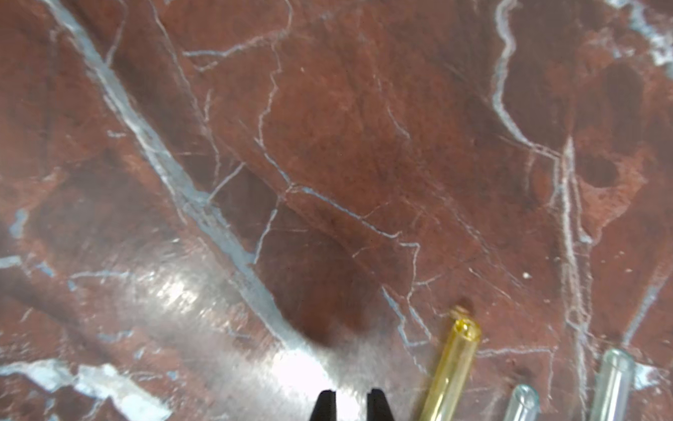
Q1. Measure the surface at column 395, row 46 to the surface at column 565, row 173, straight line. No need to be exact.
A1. 0.06 metres

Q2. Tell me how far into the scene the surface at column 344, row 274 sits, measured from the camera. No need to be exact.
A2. 0.11 metres

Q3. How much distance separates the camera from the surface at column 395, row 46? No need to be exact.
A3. 0.09 metres

